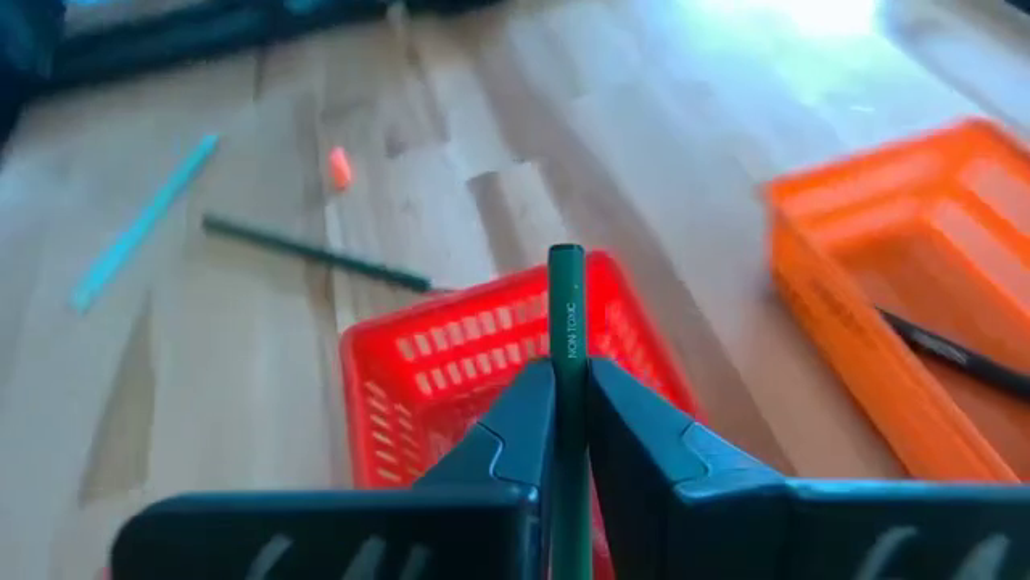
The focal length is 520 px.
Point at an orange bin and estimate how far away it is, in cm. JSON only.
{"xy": [898, 224], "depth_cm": 26.2}
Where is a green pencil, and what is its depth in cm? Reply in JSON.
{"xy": [567, 260], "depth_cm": 10.7}
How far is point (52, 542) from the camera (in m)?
0.220
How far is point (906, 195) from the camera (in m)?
0.252
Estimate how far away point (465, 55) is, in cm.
39.9
